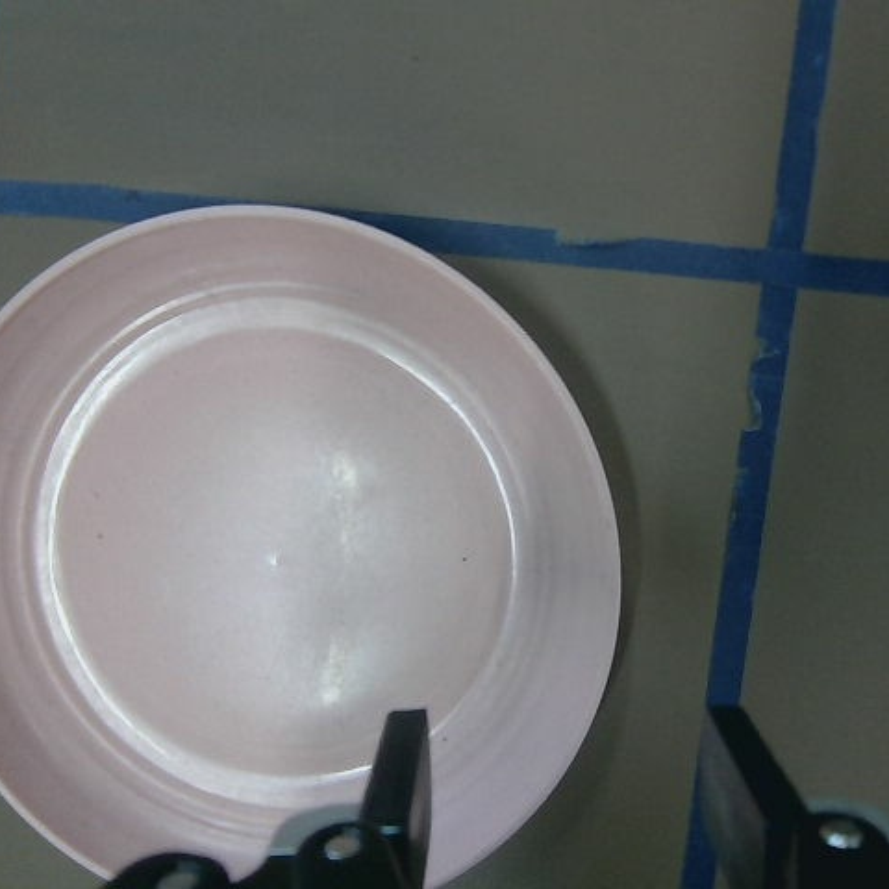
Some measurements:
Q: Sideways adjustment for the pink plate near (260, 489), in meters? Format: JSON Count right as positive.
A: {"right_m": -0.085}
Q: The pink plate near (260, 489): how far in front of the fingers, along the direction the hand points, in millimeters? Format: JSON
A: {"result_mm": 102}
